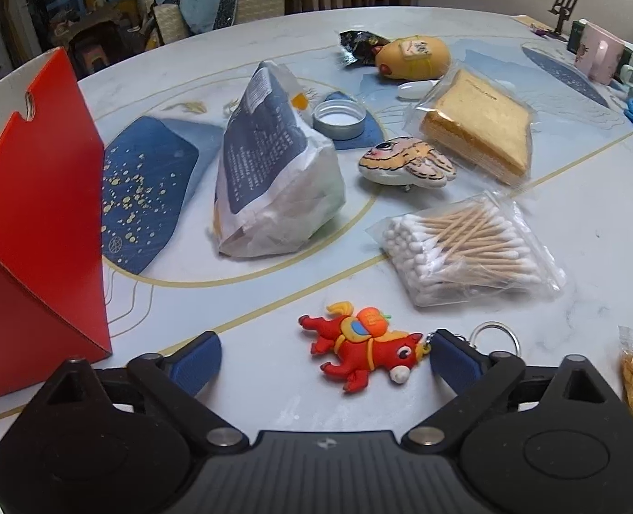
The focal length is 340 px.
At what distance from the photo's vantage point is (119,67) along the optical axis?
1.261ft

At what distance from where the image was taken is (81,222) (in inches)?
6.73

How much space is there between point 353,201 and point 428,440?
0.17m

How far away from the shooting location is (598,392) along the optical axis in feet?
0.20

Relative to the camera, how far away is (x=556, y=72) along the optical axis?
0.37 meters

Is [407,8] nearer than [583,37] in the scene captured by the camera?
No

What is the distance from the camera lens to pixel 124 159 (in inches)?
9.73

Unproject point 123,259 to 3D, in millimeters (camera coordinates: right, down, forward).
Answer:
(-118, 2, 188)

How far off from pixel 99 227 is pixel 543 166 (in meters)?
0.34

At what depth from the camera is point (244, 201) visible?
173 millimetres

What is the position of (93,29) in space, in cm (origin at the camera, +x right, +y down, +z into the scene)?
(-197.3, -197.1, 203.2)

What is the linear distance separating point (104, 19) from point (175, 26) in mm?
1636

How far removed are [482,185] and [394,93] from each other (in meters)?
0.13

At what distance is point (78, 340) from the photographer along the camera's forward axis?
13.1cm

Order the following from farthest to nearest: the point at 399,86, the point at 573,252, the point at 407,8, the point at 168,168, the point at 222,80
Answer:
the point at 407,8
the point at 222,80
the point at 399,86
the point at 168,168
the point at 573,252

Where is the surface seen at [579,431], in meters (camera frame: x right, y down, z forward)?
(0.051, 0.035, 0.046)

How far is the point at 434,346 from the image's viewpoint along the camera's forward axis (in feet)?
0.45

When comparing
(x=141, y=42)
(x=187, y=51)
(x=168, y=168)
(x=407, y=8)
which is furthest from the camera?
(x=141, y=42)

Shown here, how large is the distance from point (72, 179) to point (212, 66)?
0.24 m

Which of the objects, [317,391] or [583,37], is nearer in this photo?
[317,391]

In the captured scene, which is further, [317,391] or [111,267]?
[111,267]

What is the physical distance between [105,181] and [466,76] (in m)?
0.31

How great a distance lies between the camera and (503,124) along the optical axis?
0.22 meters
